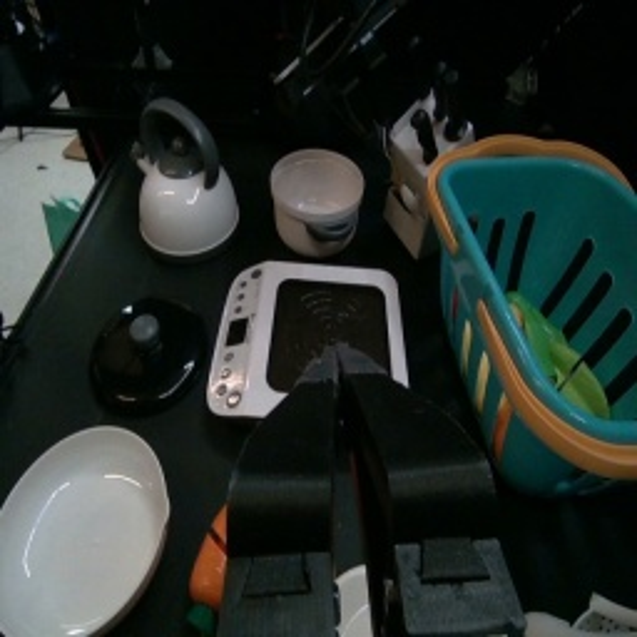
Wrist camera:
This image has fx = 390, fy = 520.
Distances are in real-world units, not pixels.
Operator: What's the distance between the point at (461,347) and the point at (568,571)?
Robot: roughly 0.155 m
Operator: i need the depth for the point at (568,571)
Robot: roughly 0.301 m
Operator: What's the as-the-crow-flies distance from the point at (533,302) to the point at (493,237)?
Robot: roughly 0.074 m
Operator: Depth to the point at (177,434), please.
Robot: roughly 0.351 m
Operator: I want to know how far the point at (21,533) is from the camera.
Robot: roughly 0.279 m
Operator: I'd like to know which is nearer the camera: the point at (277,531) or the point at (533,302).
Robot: the point at (277,531)
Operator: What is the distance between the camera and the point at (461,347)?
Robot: roughly 0.366 m
